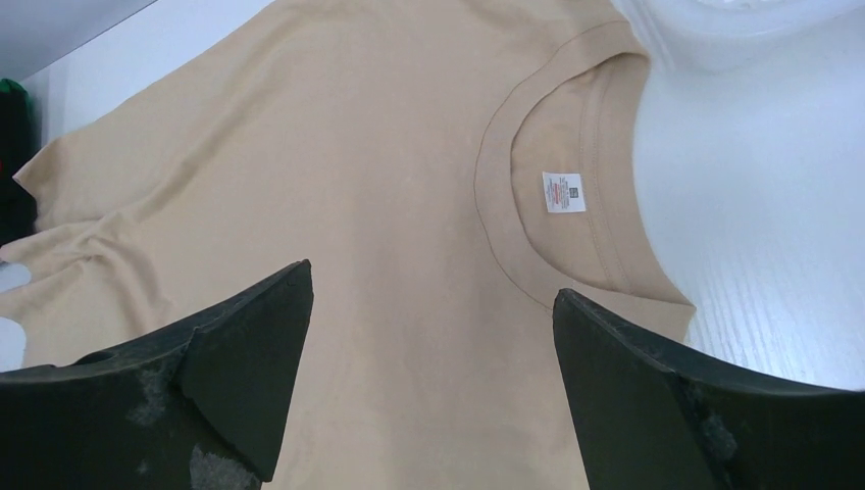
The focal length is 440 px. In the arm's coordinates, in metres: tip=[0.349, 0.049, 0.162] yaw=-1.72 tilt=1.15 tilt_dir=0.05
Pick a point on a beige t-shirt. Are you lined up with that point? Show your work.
Beige t-shirt: at (347, 143)
Where the gripper would land if lowered straight down: (524, 320)
Gap right in the picture ≈ -0.136 m
Gap up in the picture ≈ 0.144 m
Picture right, in the arm's axes = (cos(yaw), sin(yaw)) = (cos(-1.72), sin(-1.72)) = (-0.149, -0.989)
Picture up, in the arm's axes = (-sin(yaw), cos(yaw)) = (0.989, -0.149)
Move = gap right × picture right + gap up × picture up = -0.136 × (-0.149, -0.989) + 0.144 × (0.989, -0.149) = (0.163, 0.113) m
Target = tip + move = (0.349, 0.049) + (0.163, 0.113) = (0.512, 0.162) m
Distance to move = √(0.163² + 0.113²) = 0.198 m
Lined up (within 0.02 m)? 0.198 ≥ 0.02, so no
